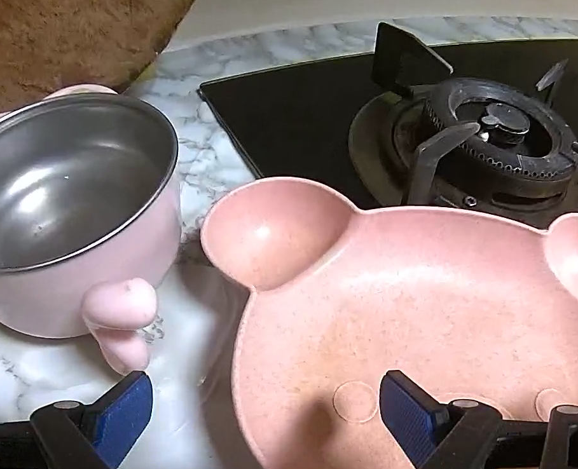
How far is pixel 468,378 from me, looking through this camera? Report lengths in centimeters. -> Estimated at 19.9 cm.
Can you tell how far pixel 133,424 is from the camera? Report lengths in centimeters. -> The camera is 11.9 cm from pixel 133,424.
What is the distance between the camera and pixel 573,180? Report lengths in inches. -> It's about 11.2 in away.
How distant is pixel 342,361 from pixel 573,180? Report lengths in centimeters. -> Estimated: 21.4 cm.
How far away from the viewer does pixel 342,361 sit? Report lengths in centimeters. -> Close to 20.1 cm.
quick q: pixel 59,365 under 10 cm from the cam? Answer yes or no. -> no
